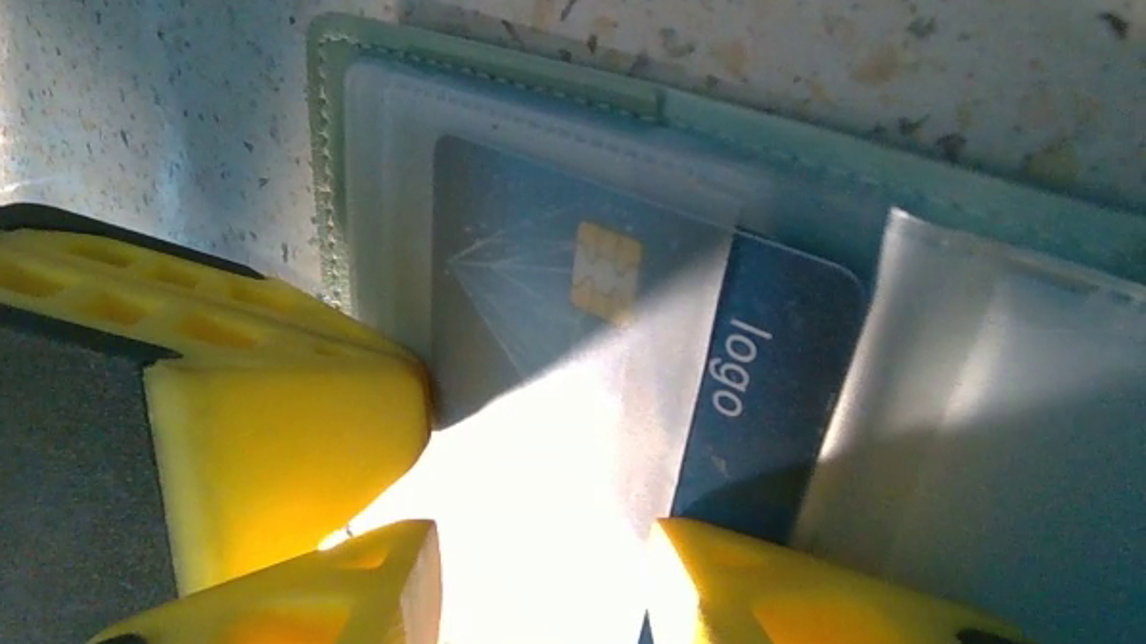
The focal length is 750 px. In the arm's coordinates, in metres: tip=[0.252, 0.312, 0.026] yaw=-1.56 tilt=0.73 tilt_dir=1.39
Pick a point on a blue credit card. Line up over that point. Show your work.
Blue credit card: pixel (782, 367)
Spot straight below the gripper: (600, 514)
Offset right in the image ≈ 0.022 m
Offset up in the image ≈ 0.029 m
Image right, in the arm's axes = (cos(yaw), sin(yaw)) = (cos(-1.56), sin(-1.56)) = (0.011, -1.000)
Image up, in the arm's axes = (-sin(yaw), cos(yaw)) = (1.000, 0.011)
Move = offset right × image right + offset up × image up = 0.022 × (0.011, -1.000) + 0.029 × (1.000, 0.011) = (0.029, -0.022) m
Goal = tip + move = (0.252, 0.312) + (0.029, -0.022) = (0.281, 0.290) m
Length of the move = √(0.029² + (-0.022)²) = 0.036 m
Lined up before the move (within 0.02 m)? 0.036 ≥ 0.02, so no
